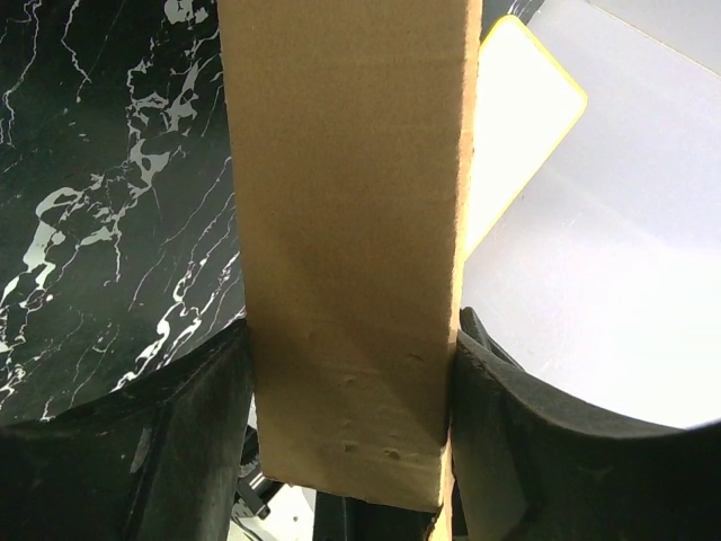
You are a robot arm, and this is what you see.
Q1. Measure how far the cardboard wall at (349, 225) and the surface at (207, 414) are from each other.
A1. 5.6 cm

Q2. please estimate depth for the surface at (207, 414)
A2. 9.8 cm

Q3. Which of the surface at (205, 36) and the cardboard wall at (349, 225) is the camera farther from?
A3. the surface at (205, 36)

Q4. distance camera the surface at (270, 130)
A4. 11.1 cm

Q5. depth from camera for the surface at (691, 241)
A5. 65.8 cm

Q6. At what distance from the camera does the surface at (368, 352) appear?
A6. 12.3 cm

